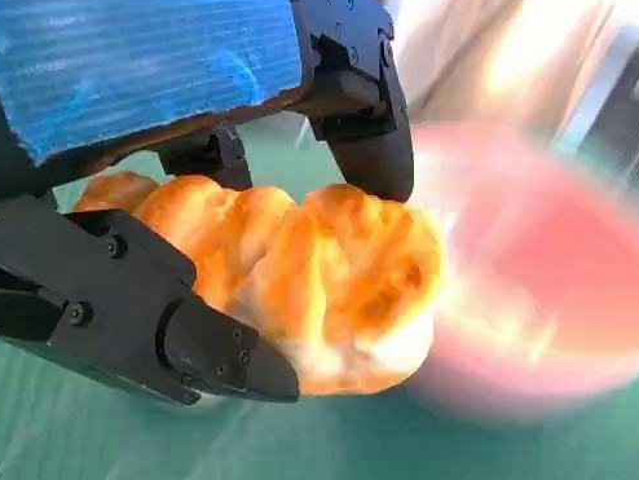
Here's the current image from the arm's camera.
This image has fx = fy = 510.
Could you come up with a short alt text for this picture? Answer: Black robotic gripper fingers hold a golden-brown, bread-like item above a green surface, with a blurry pink bowl beside it.
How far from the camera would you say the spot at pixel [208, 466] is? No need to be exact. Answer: 262 millimeters
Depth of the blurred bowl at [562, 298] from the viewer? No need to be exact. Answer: 353 millimeters
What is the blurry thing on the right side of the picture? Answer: It looks like a pink bowl.
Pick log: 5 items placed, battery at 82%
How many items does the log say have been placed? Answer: 5 items
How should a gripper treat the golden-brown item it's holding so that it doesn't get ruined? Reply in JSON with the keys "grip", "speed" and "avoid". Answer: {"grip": "light, just firm enough not to drop it", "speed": "slow and smooth", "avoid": "squeezing hard, which could crush or dent it"}
